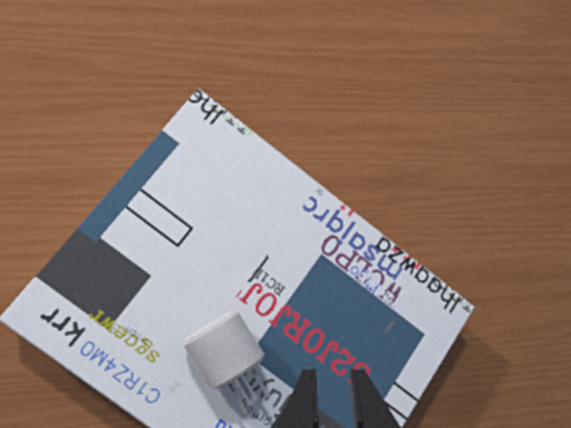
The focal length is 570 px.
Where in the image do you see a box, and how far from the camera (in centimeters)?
(248, 256), 30.1 centimeters

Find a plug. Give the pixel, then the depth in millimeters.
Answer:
(227, 356), 253 millimeters

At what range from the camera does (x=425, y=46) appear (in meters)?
0.395

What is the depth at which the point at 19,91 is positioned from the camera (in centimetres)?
32.8

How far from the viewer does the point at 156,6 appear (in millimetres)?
357

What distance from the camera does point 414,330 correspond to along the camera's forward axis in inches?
12.36

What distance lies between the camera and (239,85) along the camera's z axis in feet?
1.177

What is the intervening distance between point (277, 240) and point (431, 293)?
93mm

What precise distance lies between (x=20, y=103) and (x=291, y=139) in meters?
0.157

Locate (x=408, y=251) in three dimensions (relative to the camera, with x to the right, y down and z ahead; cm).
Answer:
(7.9, 2.4, 36.2)

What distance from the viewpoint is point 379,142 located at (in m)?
0.373

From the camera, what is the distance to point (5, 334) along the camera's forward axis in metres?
0.301

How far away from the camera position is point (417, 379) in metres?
0.309

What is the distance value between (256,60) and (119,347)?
0.636ft

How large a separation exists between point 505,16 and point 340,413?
30.2 cm

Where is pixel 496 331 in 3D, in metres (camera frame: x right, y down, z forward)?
(0.137, 0.076, 0.365)
